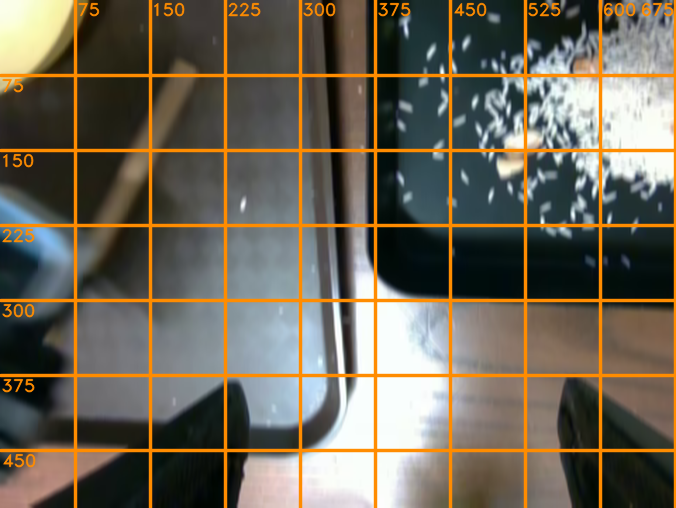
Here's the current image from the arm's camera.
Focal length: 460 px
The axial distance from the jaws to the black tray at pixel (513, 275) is 15.2 centimeters.
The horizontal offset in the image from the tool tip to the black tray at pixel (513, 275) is 6.4 centimeters right.
